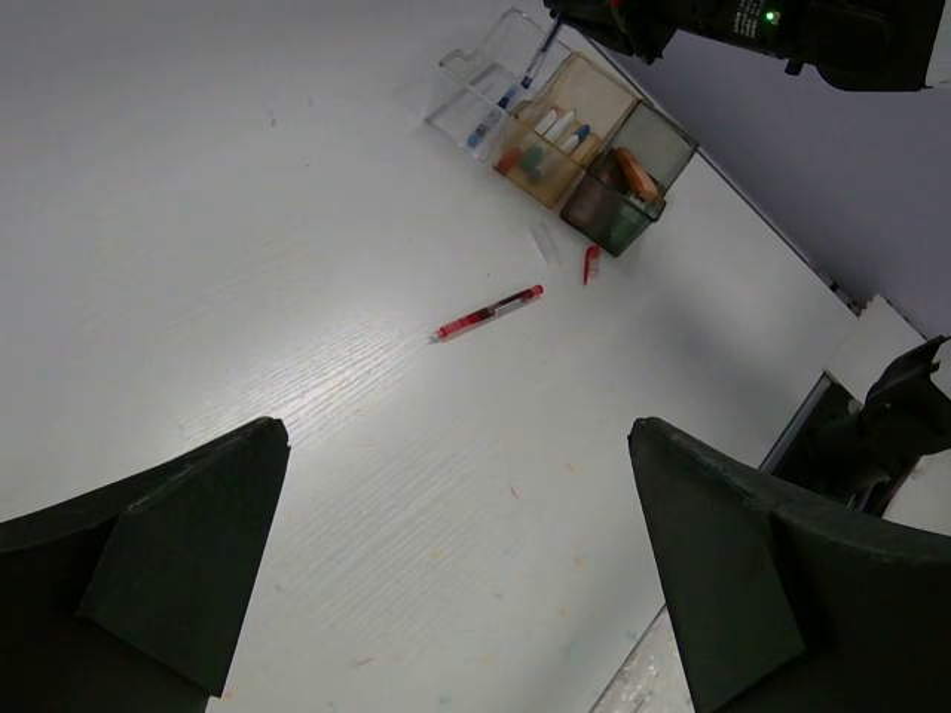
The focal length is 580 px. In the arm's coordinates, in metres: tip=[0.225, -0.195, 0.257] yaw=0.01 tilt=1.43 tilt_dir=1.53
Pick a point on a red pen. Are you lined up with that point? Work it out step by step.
Red pen: at (507, 305)
Going straight down, the gripper lands at: (331, 589)
Offset right in the image: about 0.117 m
Offset up in the image: about 0.235 m
Image right, in the arm's axes = (cos(yaw), sin(yaw)) = (cos(0.01), sin(0.01)) = (1.000, 0.010)
Image up, in the arm's axes = (-sin(yaw), cos(yaw)) = (-0.010, 1.000)
Move = offset right * image right + offset up * image up = 0.117 * (1.000, 0.010) + 0.235 * (-0.010, 1.000) = (0.115, 0.236) m
Target = tip + move = (0.225, -0.195) + (0.115, 0.236) = (0.340, 0.041) m
Length of the move = sqrt(0.115^2 + 0.236^2) = 0.263 m
Lined up (within 0.02 m)? 0.263 >= 0.02, so no
